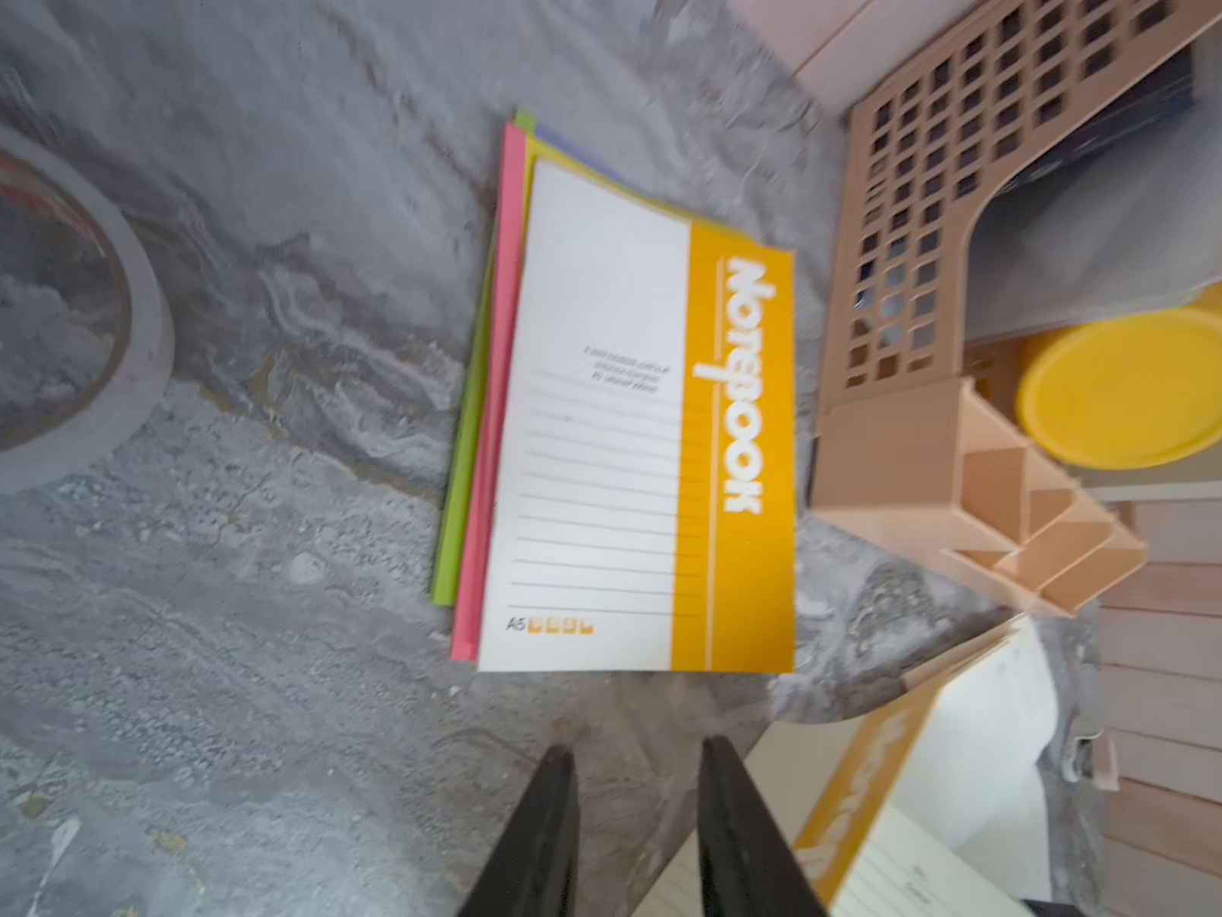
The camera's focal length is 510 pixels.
The tape roll sits 14 cm from the camera.
The real width of the closed yellow-banded notebook is roughly 15 cm.
A string stretched from the closed yellow-banded notebook near (x=633, y=445) to the tape roll near (x=132, y=341) would measure 16 cm.
